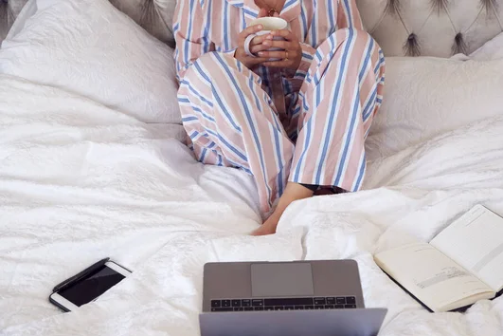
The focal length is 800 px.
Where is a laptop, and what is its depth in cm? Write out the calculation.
Location: (286, 304)
Opposite edges: (203, 304), (385, 309)
Apparent span = sqrt((385 - 203)**2 + (309 - 304)**2) = 182 px
Physical span ~ 30.7 cm
Depth = focal length * physical span / apparent span = 800 * 30.7 / 182 = 134.9 cm
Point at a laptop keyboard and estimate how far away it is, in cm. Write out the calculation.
Location: (283, 304)
Opposite edges: (211, 306), (353, 302)
Apparent span = sqrt((353 - 211)**2 + (306 - 302)**2) = 142 px
Physical span ~ 23.9 cm
Depth = focal length * physical span / apparent span = 800 * 23.9 / 142 = 134.6 cm
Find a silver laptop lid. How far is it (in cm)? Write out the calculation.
Location: (290, 327)
Opposite edges: (201, 329), (381, 324)
Apparent span = sqrt((381 - 201)**2 + (329 - 324)**2) = 180 px
Physical span ~ 29.4 cm
Depth = focal length * physical span / apparent span = 800 * 29.4 / 180 = 130.7 cm
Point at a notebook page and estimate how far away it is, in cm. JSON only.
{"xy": [489, 246], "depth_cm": 161.3}
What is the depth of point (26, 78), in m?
1.934
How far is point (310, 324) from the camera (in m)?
1.295
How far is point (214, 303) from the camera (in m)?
1.347
